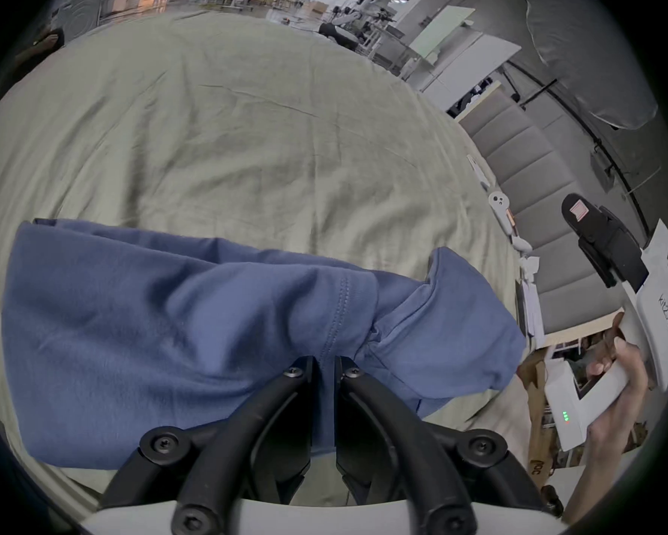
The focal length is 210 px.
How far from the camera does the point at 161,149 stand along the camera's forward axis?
0.366ft

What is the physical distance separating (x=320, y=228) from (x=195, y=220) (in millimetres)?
91

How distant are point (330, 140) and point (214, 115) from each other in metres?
0.13

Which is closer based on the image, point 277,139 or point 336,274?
point 336,274

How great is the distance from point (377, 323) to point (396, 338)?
18mm

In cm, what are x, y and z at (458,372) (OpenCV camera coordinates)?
(10.3, 8.6, 14.3)

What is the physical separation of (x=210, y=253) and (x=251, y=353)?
0.06 metres

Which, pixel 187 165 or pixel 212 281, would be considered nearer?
pixel 212 281

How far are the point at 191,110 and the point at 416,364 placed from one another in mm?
292

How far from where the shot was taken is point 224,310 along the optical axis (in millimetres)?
96

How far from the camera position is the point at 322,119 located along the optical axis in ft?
0.73

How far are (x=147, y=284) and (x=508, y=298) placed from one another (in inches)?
21.18

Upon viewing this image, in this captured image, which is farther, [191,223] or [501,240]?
[501,240]

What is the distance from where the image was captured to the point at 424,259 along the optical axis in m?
0.22

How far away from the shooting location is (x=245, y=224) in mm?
133

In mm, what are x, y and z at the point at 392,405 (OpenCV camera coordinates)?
(21, 49, 64)

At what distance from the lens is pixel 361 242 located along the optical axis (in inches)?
7.09

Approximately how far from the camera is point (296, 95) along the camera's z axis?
0.22m

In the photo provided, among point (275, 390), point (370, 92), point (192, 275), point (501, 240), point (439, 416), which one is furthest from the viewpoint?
point (501, 240)

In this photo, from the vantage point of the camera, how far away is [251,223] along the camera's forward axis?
0.14 m

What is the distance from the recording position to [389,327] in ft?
0.47

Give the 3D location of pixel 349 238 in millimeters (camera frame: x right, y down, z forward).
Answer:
(12, -24, 175)

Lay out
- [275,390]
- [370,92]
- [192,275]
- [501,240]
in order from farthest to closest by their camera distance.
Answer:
[501,240] > [370,92] > [192,275] > [275,390]
